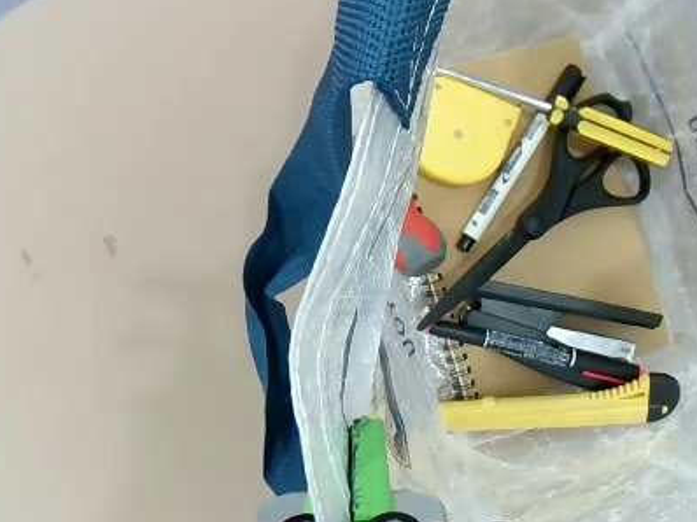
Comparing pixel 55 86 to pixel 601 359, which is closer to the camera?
pixel 601 359

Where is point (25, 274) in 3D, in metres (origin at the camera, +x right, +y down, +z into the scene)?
(-0.210, 0.006, 0.376)

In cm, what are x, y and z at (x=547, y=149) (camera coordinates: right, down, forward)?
(11.9, -6.8, 36.7)

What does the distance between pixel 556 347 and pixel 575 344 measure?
12 millimetres

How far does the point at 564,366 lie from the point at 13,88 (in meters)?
0.395

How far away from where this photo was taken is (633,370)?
33.1 centimetres

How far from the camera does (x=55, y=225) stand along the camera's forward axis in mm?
378

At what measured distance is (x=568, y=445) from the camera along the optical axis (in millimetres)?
359

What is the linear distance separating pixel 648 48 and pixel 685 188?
8.6cm

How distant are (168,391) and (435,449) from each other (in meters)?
0.165

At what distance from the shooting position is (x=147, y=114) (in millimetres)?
383

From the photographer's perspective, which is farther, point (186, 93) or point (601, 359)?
point (186, 93)

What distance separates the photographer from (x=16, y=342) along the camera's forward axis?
0.373m

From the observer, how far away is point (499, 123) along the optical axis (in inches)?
13.72

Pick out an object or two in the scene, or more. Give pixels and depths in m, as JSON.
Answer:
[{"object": "yellow utility knife", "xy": [563, 403], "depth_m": 0.339}, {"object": "yellow tape measure", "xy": [459, 130], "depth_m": 0.346}]

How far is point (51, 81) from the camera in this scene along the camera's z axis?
1.253 ft

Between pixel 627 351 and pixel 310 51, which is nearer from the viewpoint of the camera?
pixel 627 351

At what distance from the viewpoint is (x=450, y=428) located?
363mm
